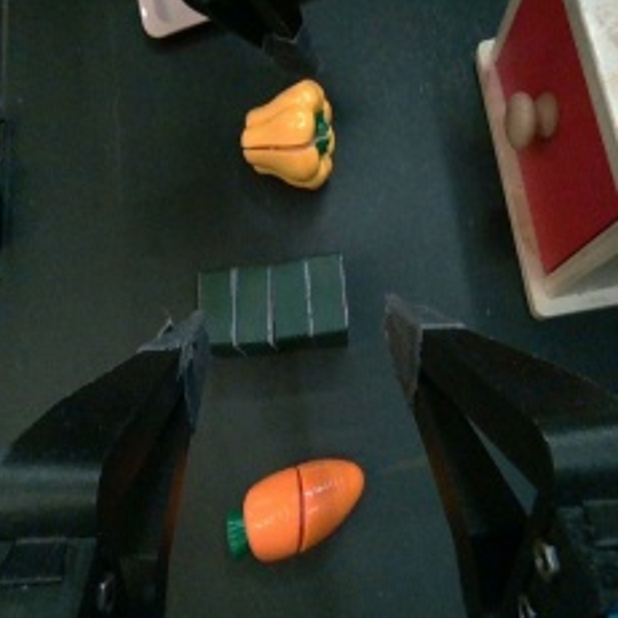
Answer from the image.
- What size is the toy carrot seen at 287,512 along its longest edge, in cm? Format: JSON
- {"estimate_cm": 7.8}
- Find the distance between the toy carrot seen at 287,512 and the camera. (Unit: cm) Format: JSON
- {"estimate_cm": 22.8}
